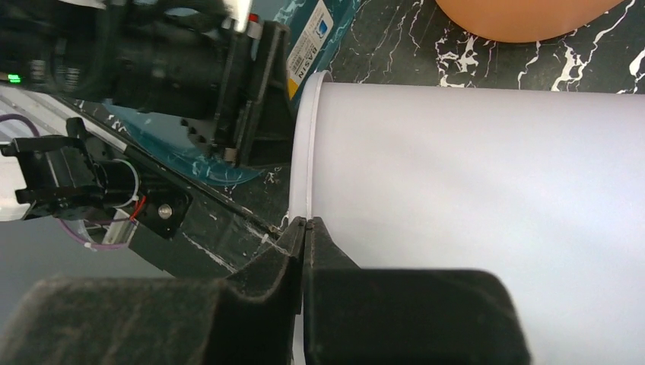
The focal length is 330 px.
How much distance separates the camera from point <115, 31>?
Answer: Somewhere near 16.2cm.
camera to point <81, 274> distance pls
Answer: It's 47.8cm away.
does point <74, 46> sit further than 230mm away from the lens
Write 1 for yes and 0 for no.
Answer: 0
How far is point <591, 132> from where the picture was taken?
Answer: It's 13.4cm away.
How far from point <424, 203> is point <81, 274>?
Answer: Roughly 53.4cm in a straight line.
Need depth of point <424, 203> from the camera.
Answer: I'd estimate 14.5cm.
